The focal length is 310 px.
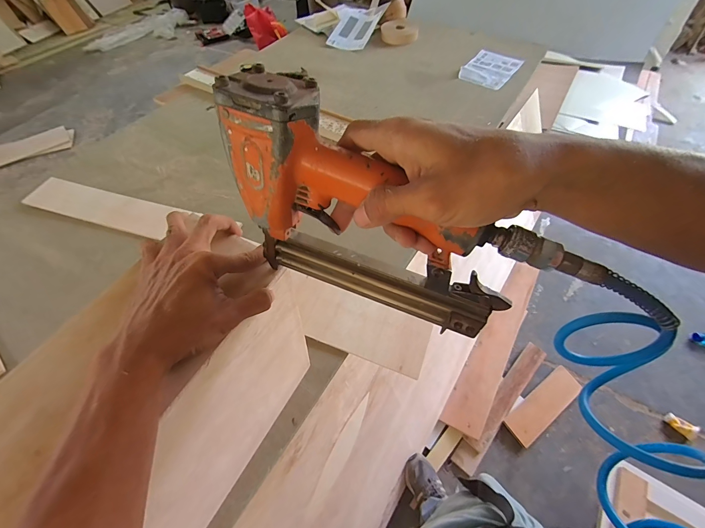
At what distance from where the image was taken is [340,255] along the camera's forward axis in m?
0.284

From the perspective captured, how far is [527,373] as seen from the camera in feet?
4.428

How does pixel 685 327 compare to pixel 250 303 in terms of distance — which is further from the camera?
pixel 685 327

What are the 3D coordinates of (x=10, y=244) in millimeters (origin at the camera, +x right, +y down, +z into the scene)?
(-929, -53, 852)

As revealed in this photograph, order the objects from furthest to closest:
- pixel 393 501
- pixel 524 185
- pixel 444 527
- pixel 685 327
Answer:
pixel 685 327 > pixel 393 501 > pixel 444 527 > pixel 524 185

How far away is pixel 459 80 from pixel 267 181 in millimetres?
1383

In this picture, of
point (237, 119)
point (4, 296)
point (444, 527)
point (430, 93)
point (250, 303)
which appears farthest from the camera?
point (430, 93)

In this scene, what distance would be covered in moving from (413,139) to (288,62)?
1.602m

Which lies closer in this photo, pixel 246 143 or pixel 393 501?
pixel 246 143

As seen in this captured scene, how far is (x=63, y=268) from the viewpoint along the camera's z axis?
0.834m

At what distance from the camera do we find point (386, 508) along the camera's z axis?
3.510 feet

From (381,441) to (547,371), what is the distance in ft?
2.730

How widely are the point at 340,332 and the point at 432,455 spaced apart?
2.803ft

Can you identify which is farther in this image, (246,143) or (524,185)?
(246,143)

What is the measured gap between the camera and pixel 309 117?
0.207 metres

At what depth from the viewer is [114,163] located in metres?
1.053

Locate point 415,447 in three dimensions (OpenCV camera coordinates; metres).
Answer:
(0.236, 0.685, 1.174)

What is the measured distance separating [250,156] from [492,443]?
139.1 cm

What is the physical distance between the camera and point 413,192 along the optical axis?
0.185 meters

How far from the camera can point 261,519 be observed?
71.0 cm

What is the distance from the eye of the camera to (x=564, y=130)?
2.272 m

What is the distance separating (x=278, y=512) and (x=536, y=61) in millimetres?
1871

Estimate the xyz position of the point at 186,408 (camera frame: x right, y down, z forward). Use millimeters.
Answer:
(-149, 129, 281)
